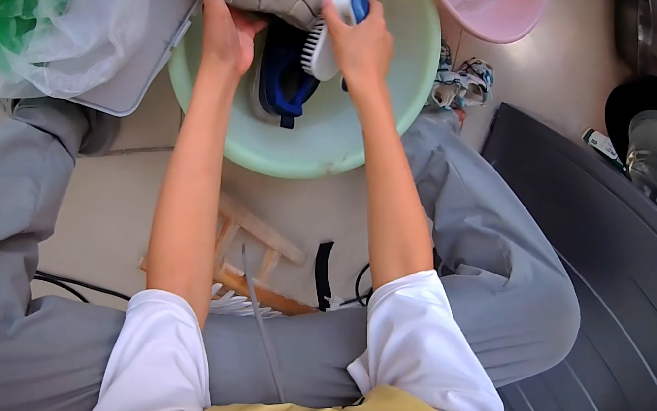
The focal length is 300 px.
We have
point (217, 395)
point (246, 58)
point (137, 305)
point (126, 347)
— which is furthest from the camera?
point (246, 58)

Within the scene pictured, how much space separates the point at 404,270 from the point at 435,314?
6.5 cm

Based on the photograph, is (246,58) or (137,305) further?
(246,58)

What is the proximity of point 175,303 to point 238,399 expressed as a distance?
11.8 cm

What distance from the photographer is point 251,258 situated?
0.57 m

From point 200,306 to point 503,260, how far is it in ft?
1.10

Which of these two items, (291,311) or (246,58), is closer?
(246,58)

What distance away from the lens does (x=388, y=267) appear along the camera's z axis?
0.30 meters

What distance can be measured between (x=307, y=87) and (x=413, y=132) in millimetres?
200

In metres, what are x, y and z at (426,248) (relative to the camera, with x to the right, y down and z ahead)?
(0.104, 0.045, 0.307)

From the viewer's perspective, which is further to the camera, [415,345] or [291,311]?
[291,311]

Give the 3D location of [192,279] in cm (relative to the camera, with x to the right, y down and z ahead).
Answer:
(-12.3, 6.9, 25.1)

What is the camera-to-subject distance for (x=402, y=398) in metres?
0.20

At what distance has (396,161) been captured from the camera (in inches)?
11.73

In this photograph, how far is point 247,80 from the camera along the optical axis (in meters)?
0.40

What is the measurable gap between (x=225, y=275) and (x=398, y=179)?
224mm

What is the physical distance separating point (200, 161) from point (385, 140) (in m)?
0.18

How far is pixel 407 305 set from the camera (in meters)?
0.26

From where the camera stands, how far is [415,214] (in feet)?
1.00

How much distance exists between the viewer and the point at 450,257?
0.41 meters

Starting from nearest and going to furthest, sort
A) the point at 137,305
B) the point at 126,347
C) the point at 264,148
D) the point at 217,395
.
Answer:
the point at 126,347 < the point at 137,305 < the point at 217,395 < the point at 264,148

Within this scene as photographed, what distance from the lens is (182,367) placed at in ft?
0.63

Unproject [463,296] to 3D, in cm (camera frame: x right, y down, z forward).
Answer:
(15.6, 10.2, 30.9)
